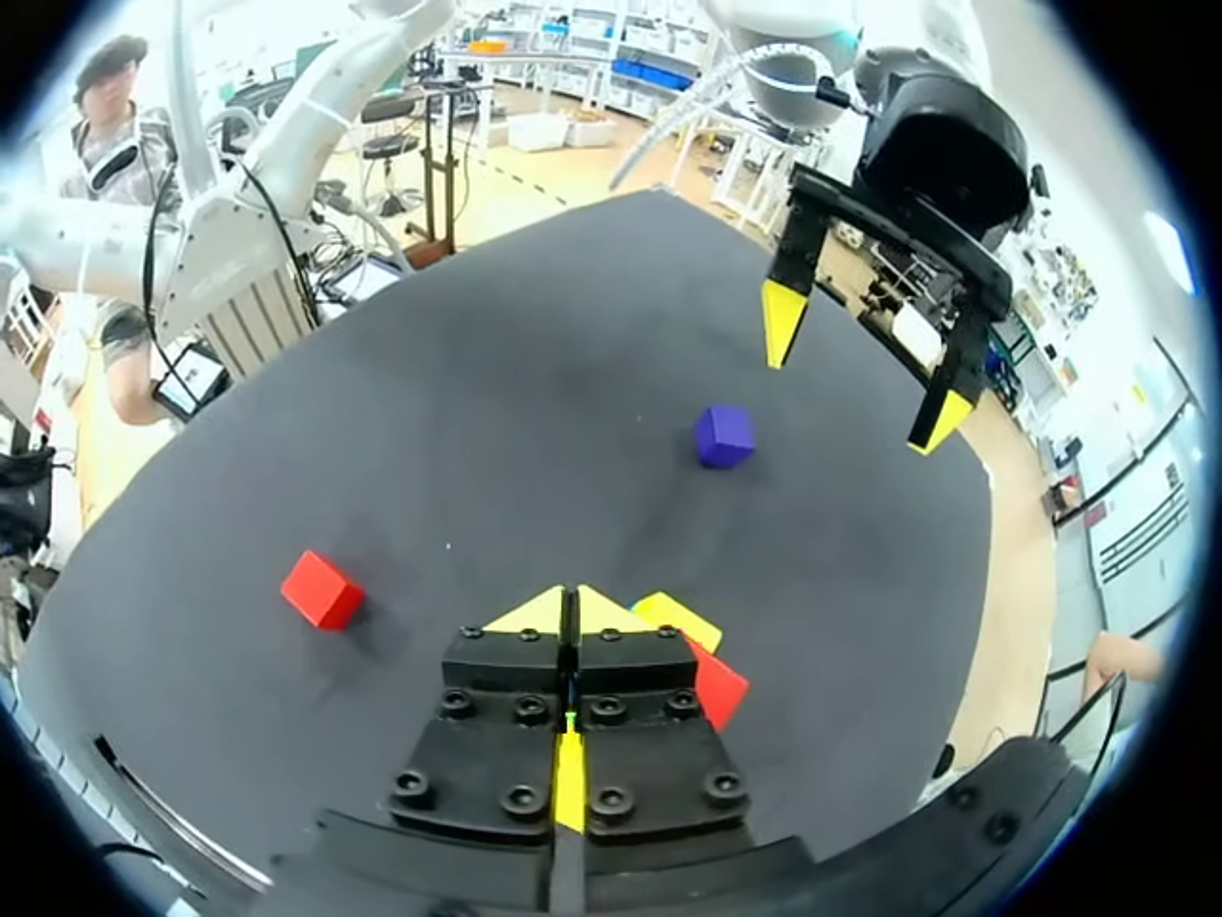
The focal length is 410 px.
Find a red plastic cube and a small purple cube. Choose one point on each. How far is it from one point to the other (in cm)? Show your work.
Red plastic cube: pixel (316, 587), depth ≈ 15.9 cm
Small purple cube: pixel (722, 428), depth ≈ 25.8 cm
Difference in the image plane ≈ 23.9 cm
Depth difference = 25.8 - 15.9 = 9.9 cm
Straight-line distance = √(difference in the image plane² + depth difference²) = √(23.9² + 9.9²) = 25.9 cm
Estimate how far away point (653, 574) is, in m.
0.227
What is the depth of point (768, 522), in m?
0.258
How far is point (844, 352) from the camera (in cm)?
38.3
